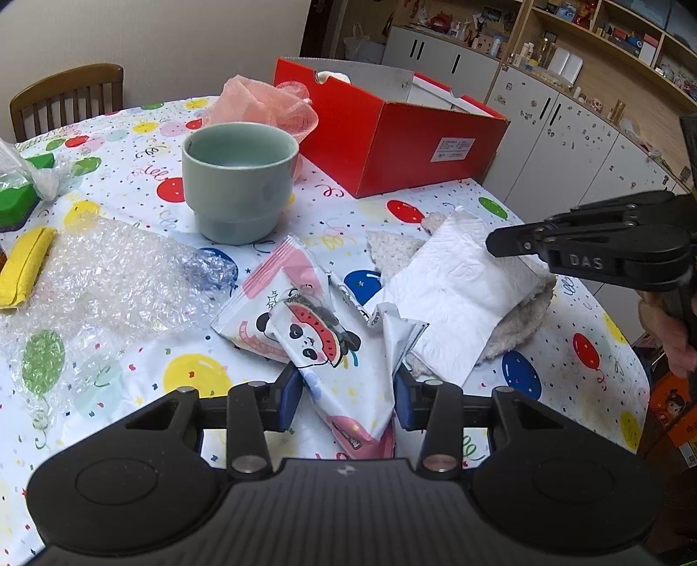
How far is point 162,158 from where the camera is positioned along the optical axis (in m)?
0.32

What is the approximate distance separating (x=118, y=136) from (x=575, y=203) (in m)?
1.99

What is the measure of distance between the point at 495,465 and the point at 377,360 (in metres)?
0.10

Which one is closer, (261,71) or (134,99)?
(134,99)

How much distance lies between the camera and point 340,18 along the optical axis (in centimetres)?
222.9

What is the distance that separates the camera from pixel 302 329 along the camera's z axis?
0.15m

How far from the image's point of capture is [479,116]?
1.090 ft

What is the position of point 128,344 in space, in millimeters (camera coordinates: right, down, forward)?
(-133, 34, 167)

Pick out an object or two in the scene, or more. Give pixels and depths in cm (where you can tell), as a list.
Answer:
- pink mesh puff (266, 105)
- green block (15, 205)
- pale green cup (240, 183): 19.5 cm
- panda-print pouch (323, 344): 15.0 cm

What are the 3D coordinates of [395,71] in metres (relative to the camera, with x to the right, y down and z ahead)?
(0.088, -0.379, 0.467)

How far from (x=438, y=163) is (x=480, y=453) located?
0.33m

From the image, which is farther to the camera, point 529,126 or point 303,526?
point 529,126

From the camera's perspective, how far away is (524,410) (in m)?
0.08

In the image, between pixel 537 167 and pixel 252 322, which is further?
pixel 537 167

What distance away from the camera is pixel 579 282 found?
33.4 cm

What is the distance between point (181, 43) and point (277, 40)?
1.277ft

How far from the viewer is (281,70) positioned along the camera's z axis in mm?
346

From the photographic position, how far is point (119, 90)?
70.3 centimetres
